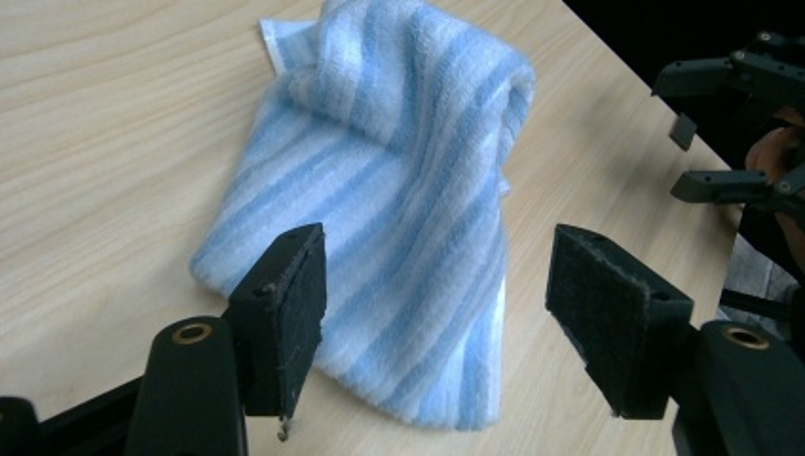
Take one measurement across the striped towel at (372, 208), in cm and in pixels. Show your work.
Real size: about 11.2 cm
Edges: (229, 193), (502, 222)
Apparent size = sqrt((502 - 229)^2 + (222 - 193)^2) = 275 px
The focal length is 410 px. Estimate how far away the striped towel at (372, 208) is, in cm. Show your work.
Distance = focal length * real size / apparent size = 410 * 11.2 / 275 = 16.7 cm
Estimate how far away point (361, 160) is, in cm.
18.0
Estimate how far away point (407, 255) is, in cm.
16.3
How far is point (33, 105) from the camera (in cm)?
17.2
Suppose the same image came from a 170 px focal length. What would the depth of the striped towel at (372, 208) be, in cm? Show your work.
Distance = focal length * real size / apparent size = 170 * 11.2 / 275 = 6.9 cm
